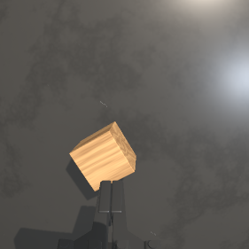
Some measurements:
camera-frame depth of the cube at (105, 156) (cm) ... 18.8
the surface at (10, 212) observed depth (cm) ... 26.1
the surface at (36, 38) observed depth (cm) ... 21.2
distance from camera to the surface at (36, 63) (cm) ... 21.8
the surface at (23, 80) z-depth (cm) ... 22.2
